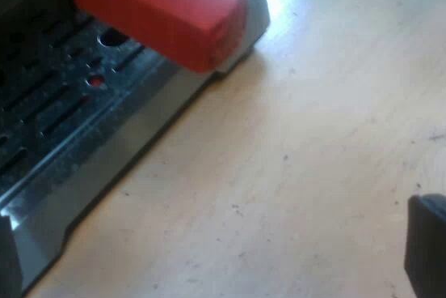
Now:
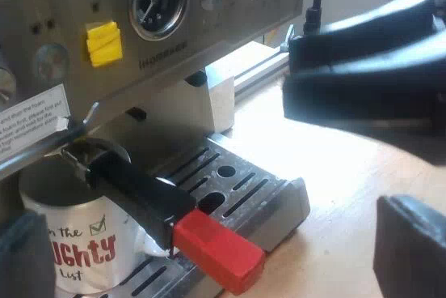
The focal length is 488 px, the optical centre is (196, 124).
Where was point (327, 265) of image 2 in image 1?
[294, 85]
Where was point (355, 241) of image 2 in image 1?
[324, 56]
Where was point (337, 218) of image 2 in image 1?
[301, 31]
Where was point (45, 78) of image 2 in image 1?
out of view
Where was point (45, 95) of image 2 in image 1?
out of view
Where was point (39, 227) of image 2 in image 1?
on the gripper
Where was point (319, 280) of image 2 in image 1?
[285, 102]
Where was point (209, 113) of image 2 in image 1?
out of view
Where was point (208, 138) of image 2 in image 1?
out of view
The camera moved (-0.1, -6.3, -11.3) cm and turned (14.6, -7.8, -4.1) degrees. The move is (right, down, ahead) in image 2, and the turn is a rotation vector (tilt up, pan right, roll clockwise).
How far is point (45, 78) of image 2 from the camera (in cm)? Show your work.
Same point in image 1: out of view, so can't triangulate
Estimated depth ≈ 23.8 cm
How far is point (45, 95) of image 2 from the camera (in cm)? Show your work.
Same point in image 1: out of view, so can't triangulate
Estimated depth ≈ 24.1 cm
